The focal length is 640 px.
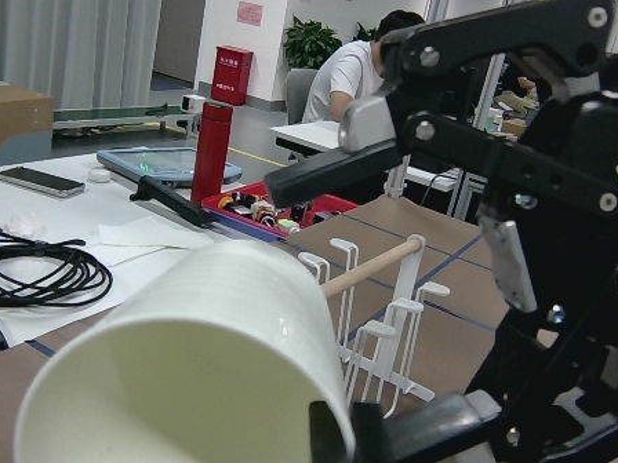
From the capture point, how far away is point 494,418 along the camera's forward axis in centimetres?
20.4

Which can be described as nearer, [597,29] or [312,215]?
[597,29]

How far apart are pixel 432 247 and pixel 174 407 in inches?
41.73

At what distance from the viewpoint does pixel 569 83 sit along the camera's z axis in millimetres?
187

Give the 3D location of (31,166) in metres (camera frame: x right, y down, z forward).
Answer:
(-0.609, -0.144, 1.395)

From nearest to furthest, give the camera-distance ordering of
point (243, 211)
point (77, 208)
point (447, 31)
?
point (447, 31) < point (77, 208) < point (243, 211)

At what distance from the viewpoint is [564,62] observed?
0.590 ft

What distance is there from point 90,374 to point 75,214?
3.665ft

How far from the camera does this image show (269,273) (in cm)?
17.1

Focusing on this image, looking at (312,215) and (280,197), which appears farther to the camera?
(312,215)

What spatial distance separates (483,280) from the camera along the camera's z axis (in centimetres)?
110.1

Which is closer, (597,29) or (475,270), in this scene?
(597,29)

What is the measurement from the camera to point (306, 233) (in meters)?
1.135

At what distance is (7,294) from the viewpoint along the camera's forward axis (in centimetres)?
87.1

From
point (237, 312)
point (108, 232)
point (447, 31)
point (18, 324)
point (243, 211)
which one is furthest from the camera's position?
point (243, 211)

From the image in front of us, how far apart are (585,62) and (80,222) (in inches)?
43.64

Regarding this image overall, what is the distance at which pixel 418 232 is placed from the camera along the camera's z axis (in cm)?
127.4

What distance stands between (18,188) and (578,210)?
4.186 feet

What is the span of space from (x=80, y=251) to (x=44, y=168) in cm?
46.9

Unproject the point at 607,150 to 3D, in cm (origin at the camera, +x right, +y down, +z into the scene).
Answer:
(8.7, -2.4, 18.7)

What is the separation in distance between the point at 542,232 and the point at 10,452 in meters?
0.494

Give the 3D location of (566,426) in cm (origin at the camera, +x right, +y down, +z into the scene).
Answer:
(8.3, 6.3, 20.9)

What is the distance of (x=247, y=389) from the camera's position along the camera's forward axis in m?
0.190
